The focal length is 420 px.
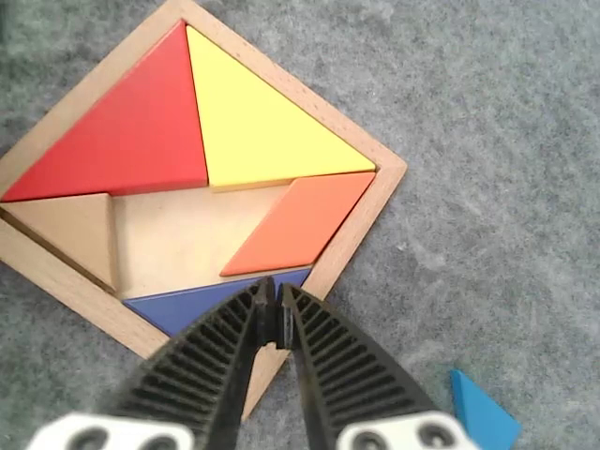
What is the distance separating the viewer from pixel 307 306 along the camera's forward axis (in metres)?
0.117

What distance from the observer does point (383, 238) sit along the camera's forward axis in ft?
0.599

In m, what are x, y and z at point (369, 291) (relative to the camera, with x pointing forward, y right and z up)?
(0.176, 0.025, -0.027)

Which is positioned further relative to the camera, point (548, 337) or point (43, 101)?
point (548, 337)

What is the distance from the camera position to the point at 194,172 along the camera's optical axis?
160 millimetres

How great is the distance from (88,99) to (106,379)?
101 millimetres

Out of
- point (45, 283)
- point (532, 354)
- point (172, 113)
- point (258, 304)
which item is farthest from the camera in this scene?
point (532, 354)

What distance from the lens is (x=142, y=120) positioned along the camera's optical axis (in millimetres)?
159

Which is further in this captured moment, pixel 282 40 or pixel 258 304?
pixel 282 40

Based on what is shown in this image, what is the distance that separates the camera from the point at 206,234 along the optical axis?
163mm

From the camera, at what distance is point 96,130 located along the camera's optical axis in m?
0.155

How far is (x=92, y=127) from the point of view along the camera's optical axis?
15.5 cm

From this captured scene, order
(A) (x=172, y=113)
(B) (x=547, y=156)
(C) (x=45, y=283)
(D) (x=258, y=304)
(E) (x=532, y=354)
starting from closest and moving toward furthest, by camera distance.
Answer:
1. (D) (x=258, y=304)
2. (C) (x=45, y=283)
3. (A) (x=172, y=113)
4. (E) (x=532, y=354)
5. (B) (x=547, y=156)

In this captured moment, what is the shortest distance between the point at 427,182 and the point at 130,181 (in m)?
0.125

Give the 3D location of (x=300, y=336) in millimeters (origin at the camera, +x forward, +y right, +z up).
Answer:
(107, -2, -28)

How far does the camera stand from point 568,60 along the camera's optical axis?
0.232 metres

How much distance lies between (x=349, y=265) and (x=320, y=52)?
3.90 inches

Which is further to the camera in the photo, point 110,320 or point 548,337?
point 548,337

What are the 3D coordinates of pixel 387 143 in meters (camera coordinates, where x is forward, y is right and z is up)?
(0.194, 0.036, 0.037)

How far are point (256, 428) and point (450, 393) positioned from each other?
0.081 m

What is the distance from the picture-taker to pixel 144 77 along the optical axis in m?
0.163

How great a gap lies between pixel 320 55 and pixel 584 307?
17.1 cm

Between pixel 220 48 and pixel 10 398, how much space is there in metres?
0.149
